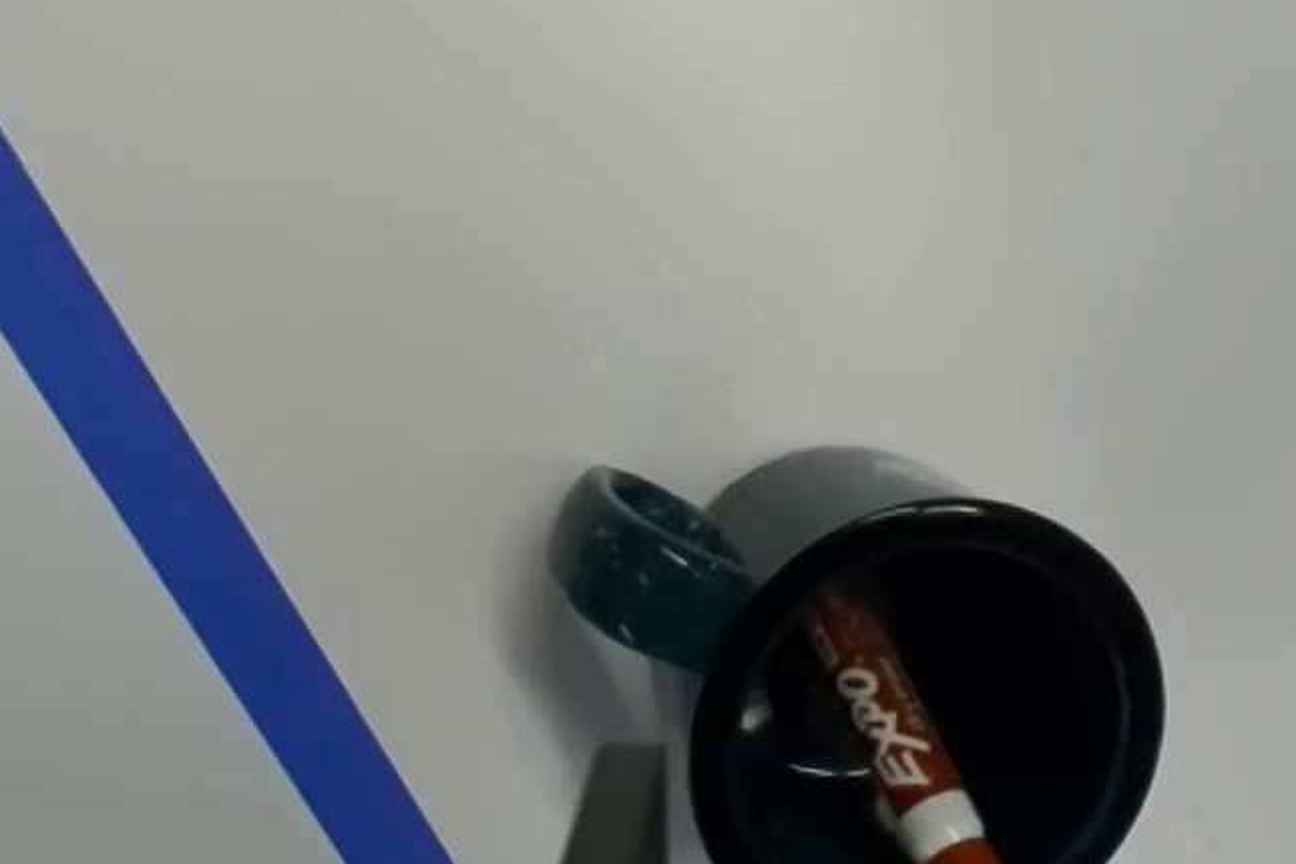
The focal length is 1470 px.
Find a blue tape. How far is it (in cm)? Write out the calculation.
Position in the image: (272, 641)
Edges: (61, 424), (147, 369)
Span in the image = √((147 - 61)² + (424 - 369)²) = 102 px
True span ≈ 2.4 cm
Depth = focal length × true span / span in the image = 1470 × 2.4 / 102 = 34.6 cm
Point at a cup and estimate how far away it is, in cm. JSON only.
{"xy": [1013, 615], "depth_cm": 33.4}
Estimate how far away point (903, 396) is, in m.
0.38
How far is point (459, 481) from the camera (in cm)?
36.6
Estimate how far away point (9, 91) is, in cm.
32.4
